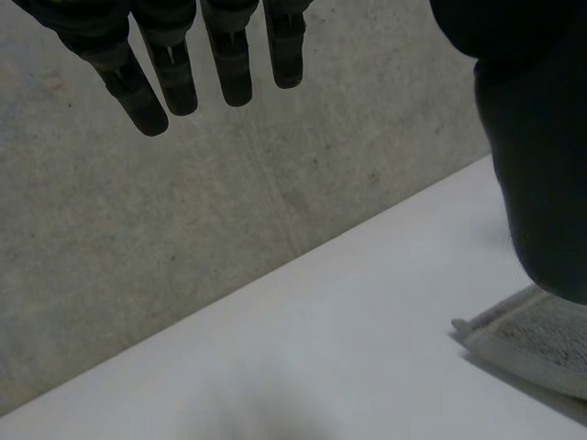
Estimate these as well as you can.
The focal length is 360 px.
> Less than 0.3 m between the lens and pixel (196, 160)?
Nope.
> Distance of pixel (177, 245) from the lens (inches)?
Seen from the camera, pixel (177, 245) lies at a depth of 23.5 in.
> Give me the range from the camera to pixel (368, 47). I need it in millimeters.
In camera coordinates, pixel (368, 47) has a depth of 721 mm.
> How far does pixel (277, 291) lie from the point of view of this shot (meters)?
From where the picture was taken, pixel (277, 291) is about 0.558 m away.
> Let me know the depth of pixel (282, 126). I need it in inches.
In camera coordinates, pixel (282, 126) has a depth of 26.0 in.
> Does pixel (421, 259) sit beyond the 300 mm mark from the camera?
Yep.
